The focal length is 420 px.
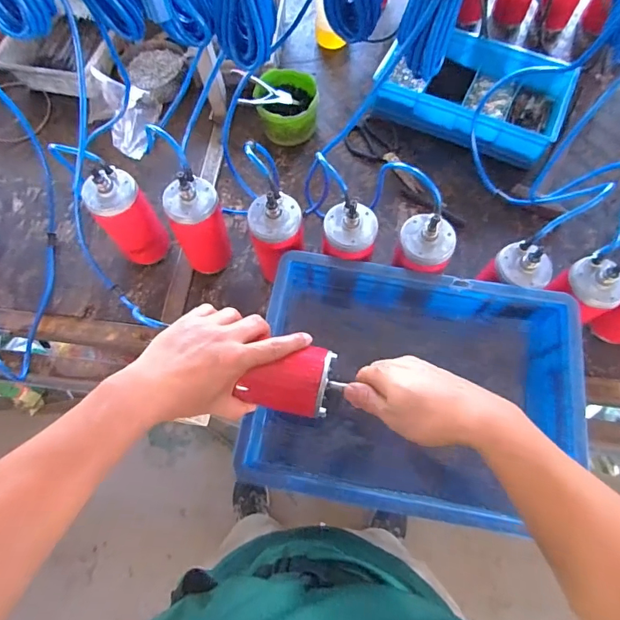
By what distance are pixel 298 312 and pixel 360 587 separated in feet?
1.137

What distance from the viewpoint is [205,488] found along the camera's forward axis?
1.311 metres

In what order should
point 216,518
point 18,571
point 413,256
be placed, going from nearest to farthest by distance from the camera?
point 18,571
point 413,256
point 216,518

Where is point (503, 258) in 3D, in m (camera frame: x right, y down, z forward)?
(0.268, -0.072, 0.569)

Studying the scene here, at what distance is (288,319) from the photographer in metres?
0.630

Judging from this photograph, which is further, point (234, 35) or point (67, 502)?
point (234, 35)

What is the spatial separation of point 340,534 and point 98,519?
43.06 inches

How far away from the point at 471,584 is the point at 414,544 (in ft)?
0.567

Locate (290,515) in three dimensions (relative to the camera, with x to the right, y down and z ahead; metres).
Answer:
(-0.056, 0.609, 1.278)

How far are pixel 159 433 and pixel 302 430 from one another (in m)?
0.906

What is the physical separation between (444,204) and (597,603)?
604 mm

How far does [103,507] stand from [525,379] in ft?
4.141

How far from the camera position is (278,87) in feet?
2.489

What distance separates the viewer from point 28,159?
783mm

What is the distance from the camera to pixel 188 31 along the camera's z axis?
0.453 meters

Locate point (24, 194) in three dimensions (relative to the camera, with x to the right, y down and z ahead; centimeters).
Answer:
(-53.1, -21.7, 78.0)

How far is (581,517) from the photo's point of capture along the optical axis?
0.301 m

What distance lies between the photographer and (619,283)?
54.3 cm

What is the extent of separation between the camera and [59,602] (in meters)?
1.209

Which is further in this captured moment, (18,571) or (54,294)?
(54,294)

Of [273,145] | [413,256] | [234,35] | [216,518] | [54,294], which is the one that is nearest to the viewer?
[234,35]

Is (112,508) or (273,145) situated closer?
(273,145)

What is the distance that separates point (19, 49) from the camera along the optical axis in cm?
81.8
